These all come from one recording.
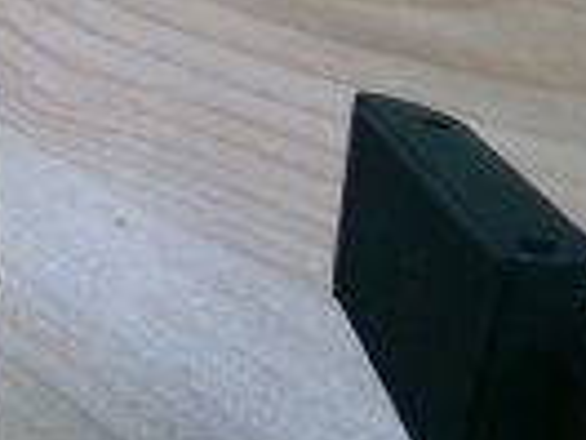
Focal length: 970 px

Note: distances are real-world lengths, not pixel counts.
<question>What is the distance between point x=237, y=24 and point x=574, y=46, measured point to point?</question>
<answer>Around 2.5 in, point to point.</answer>
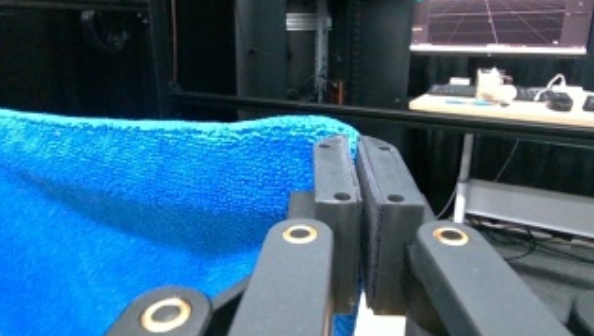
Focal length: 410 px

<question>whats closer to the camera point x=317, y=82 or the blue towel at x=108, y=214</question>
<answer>It looks like the blue towel at x=108, y=214 is nearer.</answer>
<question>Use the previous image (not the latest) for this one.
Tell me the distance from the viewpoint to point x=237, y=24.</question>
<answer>I'd say 7.4 in.</answer>
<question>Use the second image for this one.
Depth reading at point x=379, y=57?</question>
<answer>Approximately 66.7 in.</answer>
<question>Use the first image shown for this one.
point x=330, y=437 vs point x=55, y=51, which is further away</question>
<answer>The more distant is point x=55, y=51.</answer>
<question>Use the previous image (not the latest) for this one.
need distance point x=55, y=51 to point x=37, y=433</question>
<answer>3.0 in</answer>
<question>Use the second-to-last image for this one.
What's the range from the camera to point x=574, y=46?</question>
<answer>Approximately 7.7 in.</answer>
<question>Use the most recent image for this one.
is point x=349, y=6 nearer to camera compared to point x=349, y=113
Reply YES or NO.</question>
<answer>NO</answer>
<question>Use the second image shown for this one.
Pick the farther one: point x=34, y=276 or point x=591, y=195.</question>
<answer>Point x=591, y=195 is deeper.</answer>
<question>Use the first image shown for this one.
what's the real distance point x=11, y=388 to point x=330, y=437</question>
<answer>About 1.8 in.</answer>
